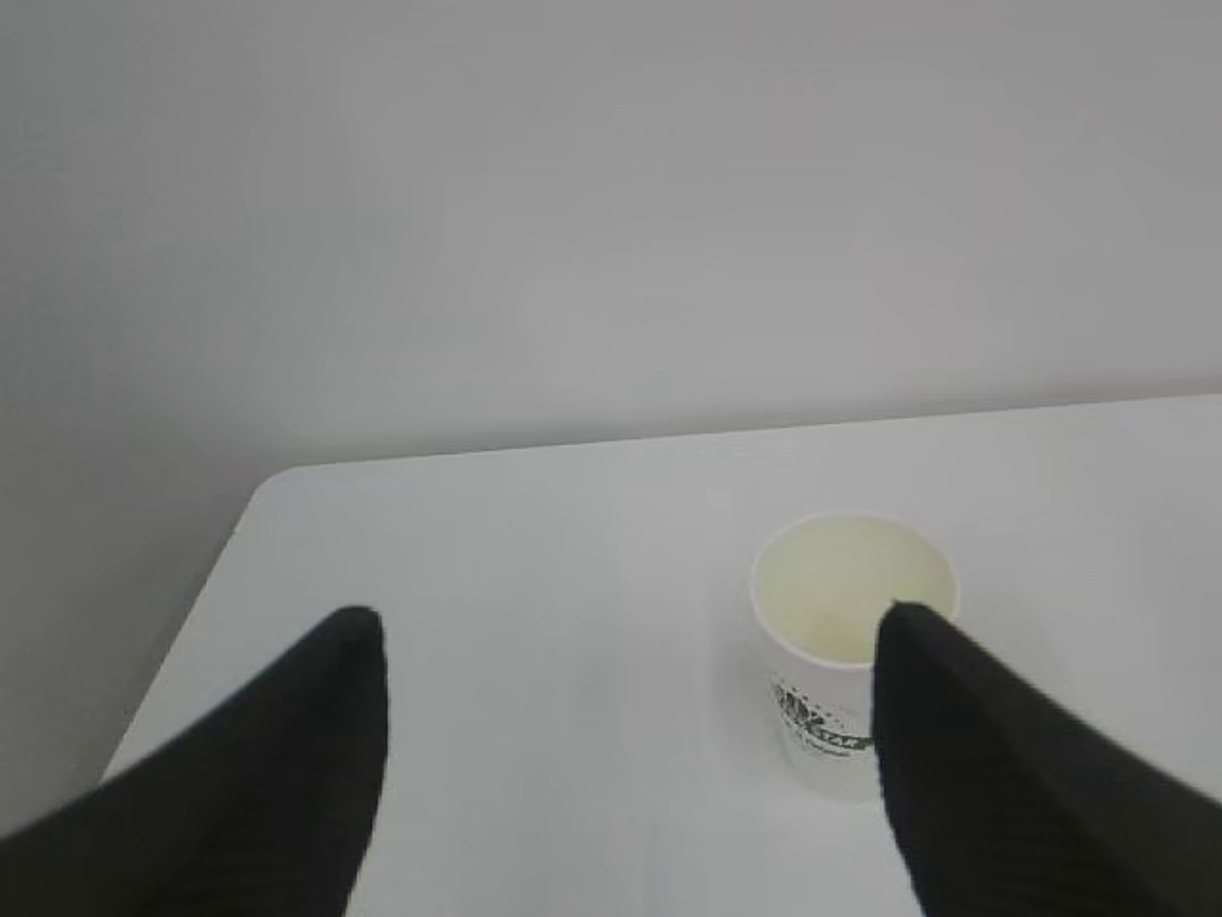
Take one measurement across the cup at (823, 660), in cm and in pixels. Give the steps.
Physical size ~ 11.5 cm
Edges: (786, 748), (884, 518)
Apparent size = sqrt((884 - 786)**2 + (748 - 518)**2) = 250 px
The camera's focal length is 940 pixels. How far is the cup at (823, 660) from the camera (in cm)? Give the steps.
Distance from the camera = focal length * physical size / apparent size = 940 * 11.5 / 250 = 43.2 cm
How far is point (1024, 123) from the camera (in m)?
0.542
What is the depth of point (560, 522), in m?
0.611
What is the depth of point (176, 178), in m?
0.574
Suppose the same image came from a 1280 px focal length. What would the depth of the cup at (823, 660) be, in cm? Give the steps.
Distance from the camera = focal length * physical size / apparent size = 1280 * 11.5 / 250 = 58.9 cm
